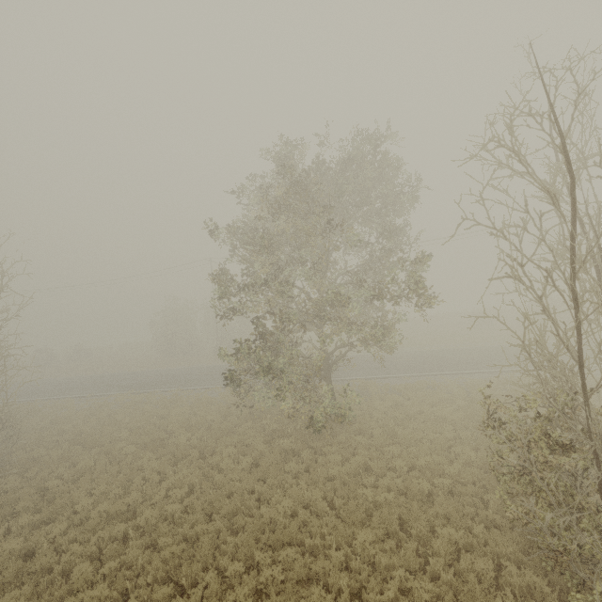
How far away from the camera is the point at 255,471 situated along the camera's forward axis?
37.2 ft

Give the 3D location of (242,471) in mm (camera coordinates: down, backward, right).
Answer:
(6859, -12094, -2362)

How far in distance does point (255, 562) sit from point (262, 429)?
7853 millimetres

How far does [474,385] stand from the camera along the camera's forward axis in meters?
18.0

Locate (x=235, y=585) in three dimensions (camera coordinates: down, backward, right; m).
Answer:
(6.94, -7.34, -1.59)

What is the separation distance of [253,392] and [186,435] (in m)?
4.23

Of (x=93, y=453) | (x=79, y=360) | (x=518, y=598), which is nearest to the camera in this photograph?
(x=518, y=598)

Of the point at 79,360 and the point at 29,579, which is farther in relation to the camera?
the point at 79,360

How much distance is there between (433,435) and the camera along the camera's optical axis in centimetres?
1302

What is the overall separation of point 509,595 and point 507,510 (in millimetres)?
1589

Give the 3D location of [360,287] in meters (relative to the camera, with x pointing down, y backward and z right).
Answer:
(-0.60, -13.24, 2.63)

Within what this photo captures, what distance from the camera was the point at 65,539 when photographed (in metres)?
9.27

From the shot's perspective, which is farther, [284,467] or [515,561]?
[284,467]

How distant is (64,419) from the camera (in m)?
20.4

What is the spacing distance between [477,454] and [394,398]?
598 centimetres

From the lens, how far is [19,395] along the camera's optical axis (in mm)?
27141

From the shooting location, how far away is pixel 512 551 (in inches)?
290

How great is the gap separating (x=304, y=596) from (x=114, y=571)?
17.6 ft

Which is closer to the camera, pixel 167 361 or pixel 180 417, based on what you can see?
pixel 180 417

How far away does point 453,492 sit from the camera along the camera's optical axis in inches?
386

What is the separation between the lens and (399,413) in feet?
49.5

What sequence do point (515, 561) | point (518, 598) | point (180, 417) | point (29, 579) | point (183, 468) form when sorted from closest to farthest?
point (518, 598), point (515, 561), point (29, 579), point (183, 468), point (180, 417)
